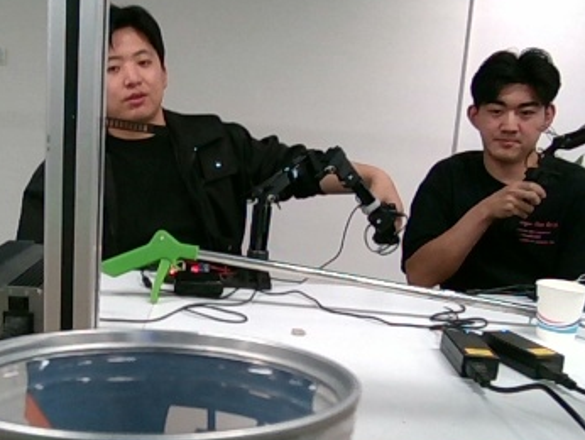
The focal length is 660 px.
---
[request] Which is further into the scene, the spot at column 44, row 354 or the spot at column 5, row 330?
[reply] spot at column 5, row 330
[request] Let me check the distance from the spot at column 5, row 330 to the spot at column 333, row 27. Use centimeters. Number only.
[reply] 298.5
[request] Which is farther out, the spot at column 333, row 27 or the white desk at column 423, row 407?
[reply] spot at column 333, row 27
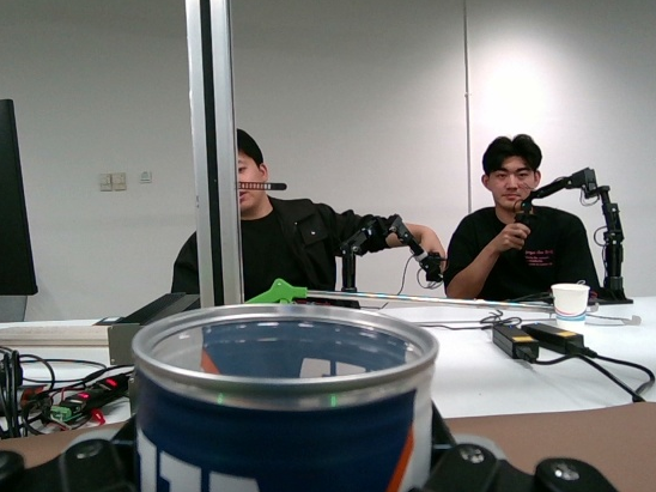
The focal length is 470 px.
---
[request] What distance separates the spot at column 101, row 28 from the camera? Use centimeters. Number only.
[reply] 318.7
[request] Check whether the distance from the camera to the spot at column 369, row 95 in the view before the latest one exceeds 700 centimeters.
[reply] no
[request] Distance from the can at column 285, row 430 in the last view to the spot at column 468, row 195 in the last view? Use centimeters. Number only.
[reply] 352.4
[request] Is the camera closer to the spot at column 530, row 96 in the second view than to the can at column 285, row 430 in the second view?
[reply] no
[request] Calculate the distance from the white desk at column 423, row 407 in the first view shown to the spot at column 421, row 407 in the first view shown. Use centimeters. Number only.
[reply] 0.2
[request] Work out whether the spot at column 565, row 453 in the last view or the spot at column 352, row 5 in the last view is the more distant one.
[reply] spot at column 352, row 5 in the last view
